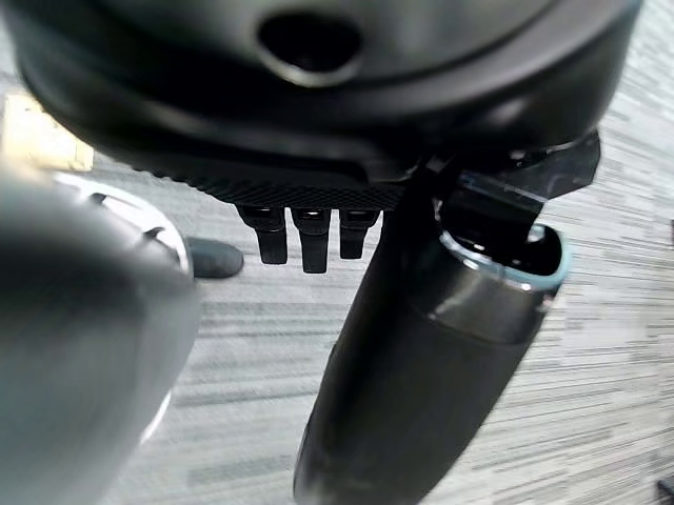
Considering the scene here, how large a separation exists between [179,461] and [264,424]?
0.461 feet

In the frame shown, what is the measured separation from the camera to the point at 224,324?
1.787 ft

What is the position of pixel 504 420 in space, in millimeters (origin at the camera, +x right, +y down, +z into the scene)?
(370, 378, 778)

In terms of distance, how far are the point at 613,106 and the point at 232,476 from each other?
4.128ft

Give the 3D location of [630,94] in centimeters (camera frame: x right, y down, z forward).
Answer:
(78.3, -48.0, 89.5)

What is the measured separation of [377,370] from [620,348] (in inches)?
45.90

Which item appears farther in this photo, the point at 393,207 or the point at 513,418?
the point at 513,418

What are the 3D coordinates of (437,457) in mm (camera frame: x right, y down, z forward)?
(20, 45, 75)

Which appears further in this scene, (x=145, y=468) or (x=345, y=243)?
(x=145, y=468)

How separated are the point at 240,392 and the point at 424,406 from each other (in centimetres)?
56.4

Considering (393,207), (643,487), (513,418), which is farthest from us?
(643,487)

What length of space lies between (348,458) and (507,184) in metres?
0.072

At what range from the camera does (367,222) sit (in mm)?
114

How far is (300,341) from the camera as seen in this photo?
59.0 cm

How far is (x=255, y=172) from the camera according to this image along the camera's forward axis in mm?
64

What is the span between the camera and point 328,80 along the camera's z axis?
4.8cm

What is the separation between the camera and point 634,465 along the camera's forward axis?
0.970 meters

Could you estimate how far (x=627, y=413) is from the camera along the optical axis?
0.943 metres

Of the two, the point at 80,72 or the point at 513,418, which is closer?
the point at 80,72

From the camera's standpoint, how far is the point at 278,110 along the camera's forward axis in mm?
51

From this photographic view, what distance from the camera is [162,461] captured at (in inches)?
20.34

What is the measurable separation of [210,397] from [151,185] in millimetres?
364

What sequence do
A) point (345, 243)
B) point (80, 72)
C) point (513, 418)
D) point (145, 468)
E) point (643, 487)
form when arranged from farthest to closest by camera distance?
point (643, 487), point (513, 418), point (145, 468), point (345, 243), point (80, 72)
